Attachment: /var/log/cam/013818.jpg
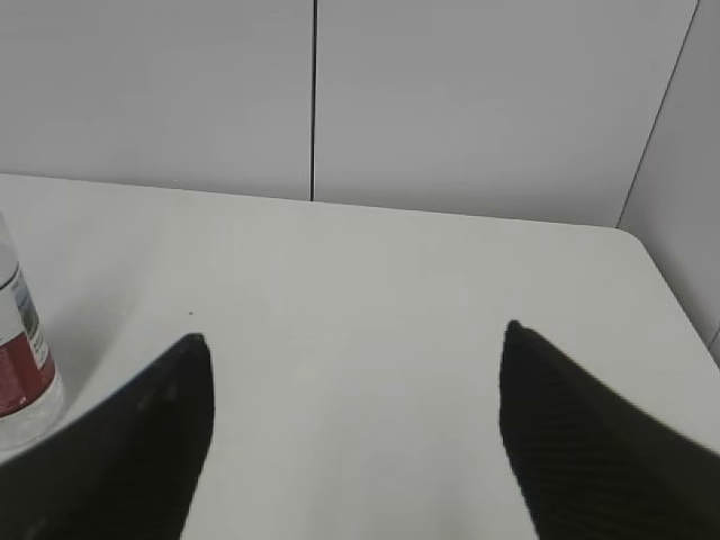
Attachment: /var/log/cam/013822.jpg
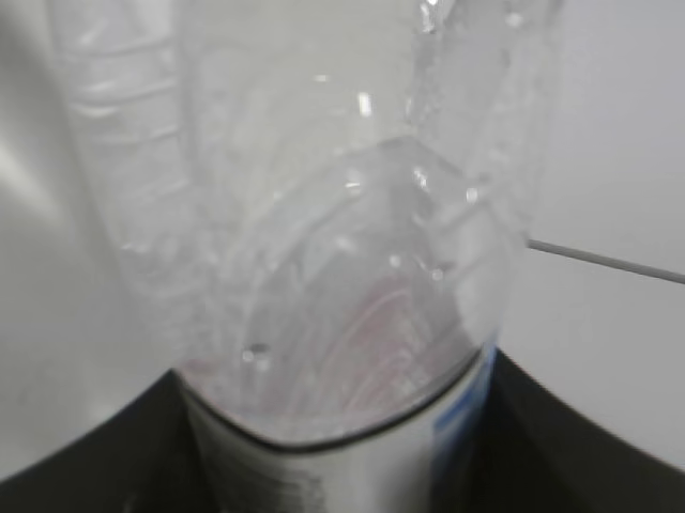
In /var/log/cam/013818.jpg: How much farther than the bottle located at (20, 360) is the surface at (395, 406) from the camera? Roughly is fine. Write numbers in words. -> Seventy-four millimetres
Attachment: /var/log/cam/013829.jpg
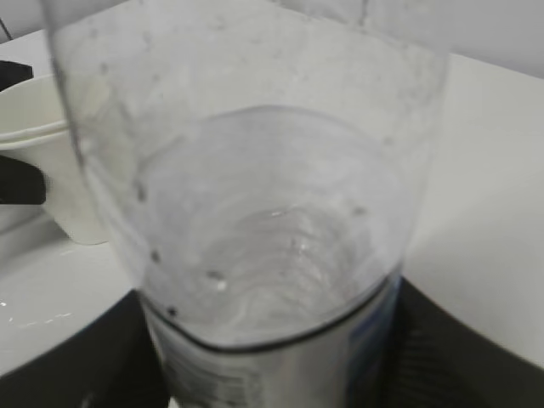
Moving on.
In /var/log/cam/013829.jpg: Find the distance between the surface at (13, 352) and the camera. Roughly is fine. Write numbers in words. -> Two hundred twenty-one millimetres
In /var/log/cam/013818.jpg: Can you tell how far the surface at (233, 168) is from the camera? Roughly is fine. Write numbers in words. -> Six hundred fifty millimetres
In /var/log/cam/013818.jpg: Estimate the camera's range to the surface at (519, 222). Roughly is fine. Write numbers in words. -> Six hundred thirty-five millimetres
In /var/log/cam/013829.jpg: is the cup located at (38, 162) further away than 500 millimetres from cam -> No
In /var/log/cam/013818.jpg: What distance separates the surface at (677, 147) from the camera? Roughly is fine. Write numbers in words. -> Five hundred sixty-five millimetres
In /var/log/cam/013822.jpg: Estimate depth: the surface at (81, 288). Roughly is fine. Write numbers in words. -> One hundred ninety-two millimetres
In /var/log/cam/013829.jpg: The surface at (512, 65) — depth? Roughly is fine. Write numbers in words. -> Three hundred forty-four millimetres
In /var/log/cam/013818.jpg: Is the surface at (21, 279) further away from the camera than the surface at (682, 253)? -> No
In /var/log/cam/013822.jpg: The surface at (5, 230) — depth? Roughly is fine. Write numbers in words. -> One hundred sixty-two millimetres
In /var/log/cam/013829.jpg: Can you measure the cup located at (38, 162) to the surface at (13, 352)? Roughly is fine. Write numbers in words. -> One hundred two millimetres
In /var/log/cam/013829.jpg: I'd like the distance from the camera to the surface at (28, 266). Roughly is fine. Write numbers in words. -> Two hundred seventy millimetres
